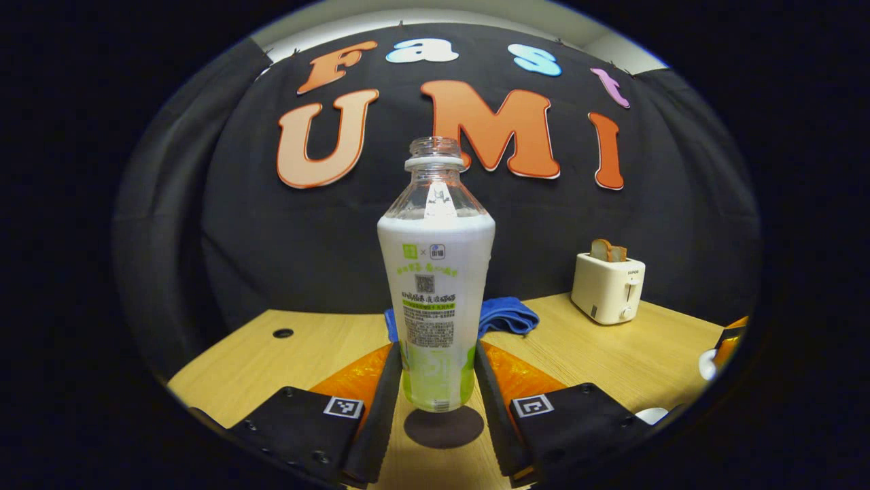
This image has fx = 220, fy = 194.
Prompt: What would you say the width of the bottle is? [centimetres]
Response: 5.0

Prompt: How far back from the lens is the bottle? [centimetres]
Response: 8.7

